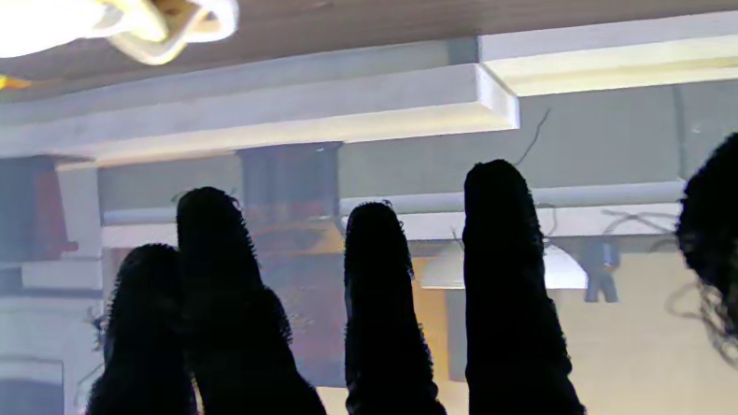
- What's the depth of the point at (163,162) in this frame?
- About 54.8 cm.
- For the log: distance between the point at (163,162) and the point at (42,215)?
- About 16.2 cm.
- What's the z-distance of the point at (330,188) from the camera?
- About 52.6 cm.
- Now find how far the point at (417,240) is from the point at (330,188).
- About 10.3 cm.
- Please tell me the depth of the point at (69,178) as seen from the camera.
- About 56.5 cm.
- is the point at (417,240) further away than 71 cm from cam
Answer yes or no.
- No.
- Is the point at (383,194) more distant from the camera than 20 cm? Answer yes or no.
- Yes.
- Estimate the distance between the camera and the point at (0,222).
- About 57.8 cm.
